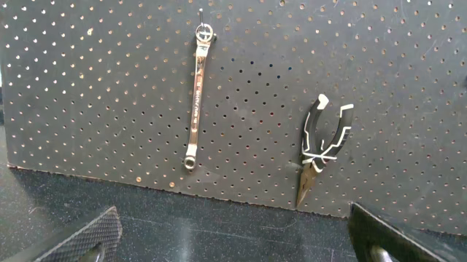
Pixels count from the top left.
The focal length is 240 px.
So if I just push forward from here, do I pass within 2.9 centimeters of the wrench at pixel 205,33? no
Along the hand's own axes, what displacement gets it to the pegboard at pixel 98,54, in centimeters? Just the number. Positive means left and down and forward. [19.6, -2.5, 25.3]
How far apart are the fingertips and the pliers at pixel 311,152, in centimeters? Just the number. 25.6
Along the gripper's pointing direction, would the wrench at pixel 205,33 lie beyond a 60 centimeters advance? no
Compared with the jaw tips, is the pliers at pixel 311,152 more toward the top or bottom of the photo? top
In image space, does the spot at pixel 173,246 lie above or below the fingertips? below
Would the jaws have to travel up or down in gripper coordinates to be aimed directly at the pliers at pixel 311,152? down
